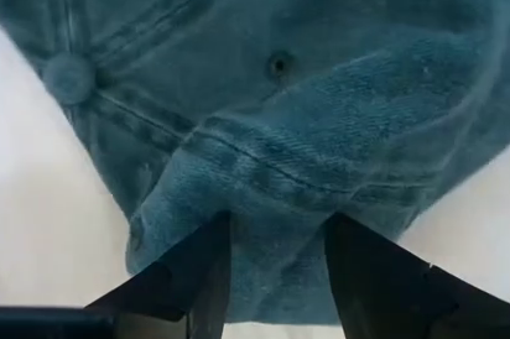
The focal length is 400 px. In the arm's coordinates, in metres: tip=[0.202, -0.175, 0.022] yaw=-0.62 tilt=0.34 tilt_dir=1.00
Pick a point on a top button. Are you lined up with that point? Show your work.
Top button: at (67, 77)
Where the gripper would land: (272, 233)
Gap right in the picture ~ -0.067 m
Gap up in the picture ~ 0.048 m
Picture right, in the arm's axes = (cos(yaw), sin(yaw)) = (cos(-0.62), sin(-0.62)) = (0.814, -0.581)
Picture up, in the arm's axes = (-sin(yaw), cos(yaw)) = (0.581, 0.814)
Move = gap right * picture right + gap up * picture up = -0.067 * (0.814, -0.581) + 0.048 * (0.581, 0.814) = (-0.027, 0.078) m
Goal = tip + move = (0.202, -0.175) + (-0.027, 0.078) = (0.175, -0.097) m
Length of the move = sqrt((-0.027)**2 + 0.078**2) = 0.083 m
Lined up (within 0.02 m)? 0.083 >= 0.02, so no
